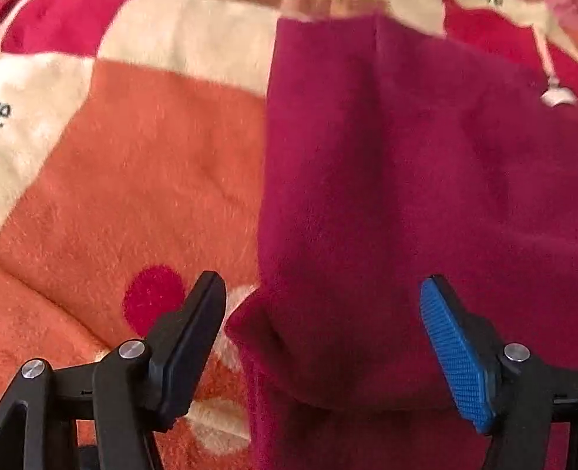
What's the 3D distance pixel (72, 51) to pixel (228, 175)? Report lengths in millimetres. Roughly 141mm.
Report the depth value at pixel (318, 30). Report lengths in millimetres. Roughly 166mm.
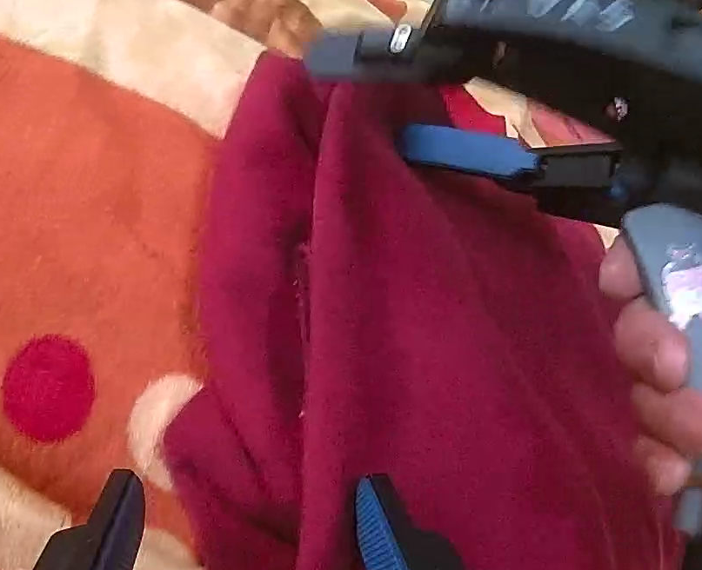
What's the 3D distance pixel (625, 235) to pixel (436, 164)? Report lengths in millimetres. Roughly 95mm.
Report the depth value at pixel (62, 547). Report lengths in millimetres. Roughly 75mm.
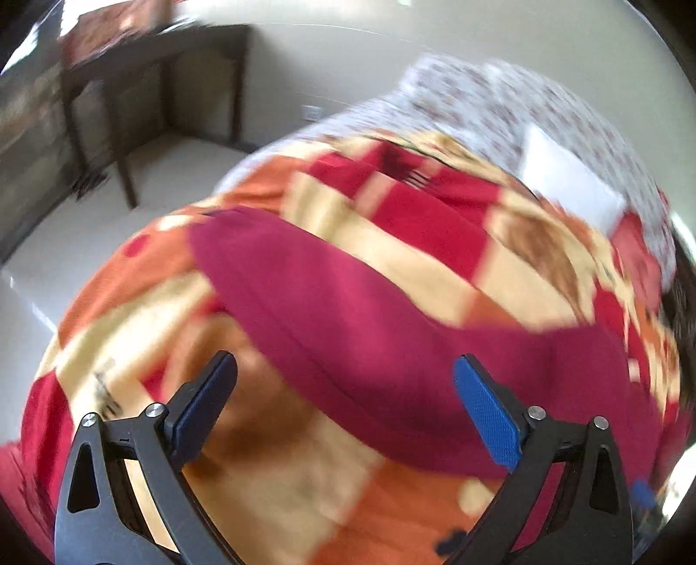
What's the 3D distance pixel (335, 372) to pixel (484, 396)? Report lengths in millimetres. Roughly 93mm.
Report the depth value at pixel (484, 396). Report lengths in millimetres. Roughly 80mm.
